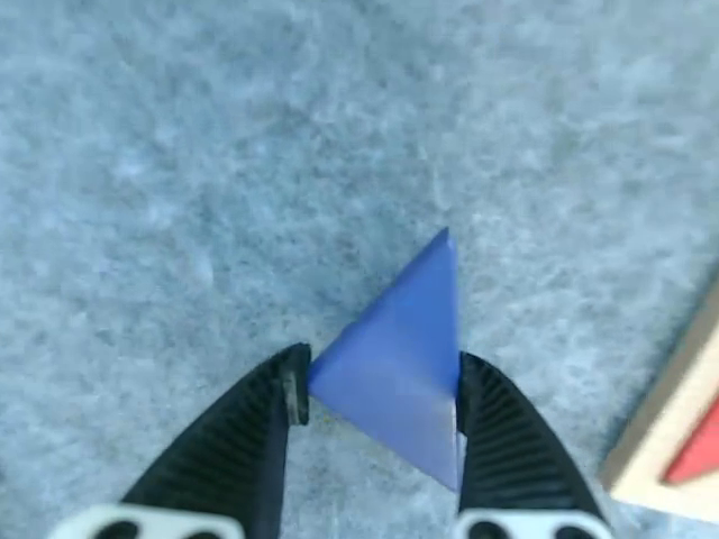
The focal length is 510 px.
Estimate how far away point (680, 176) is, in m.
0.113
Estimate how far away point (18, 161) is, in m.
0.112
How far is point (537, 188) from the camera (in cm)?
11.5
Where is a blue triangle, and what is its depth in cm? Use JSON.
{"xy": [399, 354], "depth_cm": 11.2}
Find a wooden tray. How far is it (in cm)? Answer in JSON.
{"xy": [662, 450], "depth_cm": 13.5}
